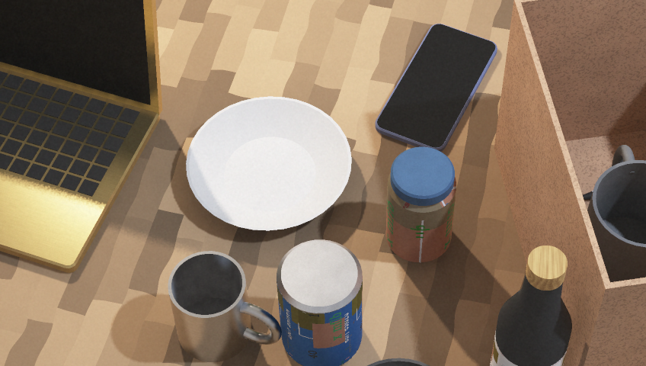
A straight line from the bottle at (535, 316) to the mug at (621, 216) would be 0.21 m long.
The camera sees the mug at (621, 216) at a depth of 1.26 m.
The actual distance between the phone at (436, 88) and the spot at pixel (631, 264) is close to 0.35 m.
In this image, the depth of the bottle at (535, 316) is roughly 1.09 m.
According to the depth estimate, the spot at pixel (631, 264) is 1.17 m from the camera.
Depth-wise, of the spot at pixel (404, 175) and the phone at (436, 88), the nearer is the spot at pixel (404, 175).
